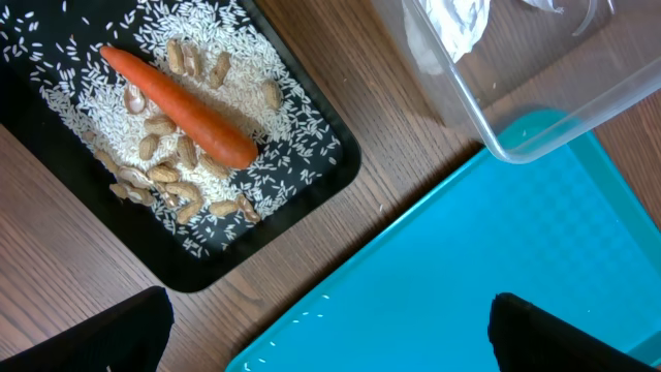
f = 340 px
Find the distance between the spot at (x=521, y=220) and the camera.
approx. 30.7 cm
Find the distance between the spot at (x=478, y=34) and the camera.
approx. 25.3 cm
Find the distance between the spot at (x=510, y=183) and the camera.
approx. 29.8 cm
Find the distance between the spot at (x=421, y=204) and the camera.
approx. 29.1 cm
